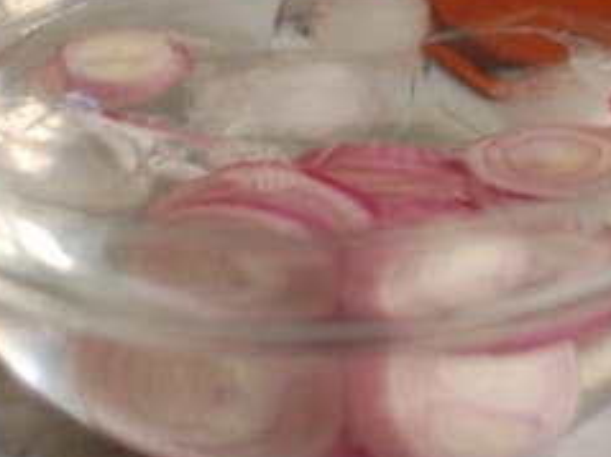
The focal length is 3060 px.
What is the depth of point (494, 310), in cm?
48.3
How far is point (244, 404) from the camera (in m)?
0.491
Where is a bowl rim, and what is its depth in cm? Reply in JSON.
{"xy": [328, 325], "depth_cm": 47.9}
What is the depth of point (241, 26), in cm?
61.1
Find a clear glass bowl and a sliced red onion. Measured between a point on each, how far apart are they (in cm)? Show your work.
Clear glass bowl: pixel (341, 131), depth ≈ 58.2 cm
Sliced red onion: pixel (218, 412), depth ≈ 49.4 cm
Gap across the image ≈ 4.8 cm
Depth gap = 58.2 - 49.4 = 8.8 cm
Distance = √(gap across the image² + depth gap²) = √(4.8² + 8.8²) = 10.0 cm
